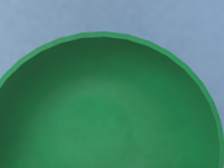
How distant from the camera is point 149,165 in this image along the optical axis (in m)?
0.201

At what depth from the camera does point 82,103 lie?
19.6cm

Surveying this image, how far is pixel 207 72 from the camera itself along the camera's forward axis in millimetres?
208

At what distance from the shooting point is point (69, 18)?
19.1 cm

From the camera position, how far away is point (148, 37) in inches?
7.85

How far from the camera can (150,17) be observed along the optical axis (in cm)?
19.8

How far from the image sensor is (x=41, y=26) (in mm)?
189

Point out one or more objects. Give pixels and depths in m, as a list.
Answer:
- bowl (99, 129): 0.200 m

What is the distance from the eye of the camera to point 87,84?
0.193 m
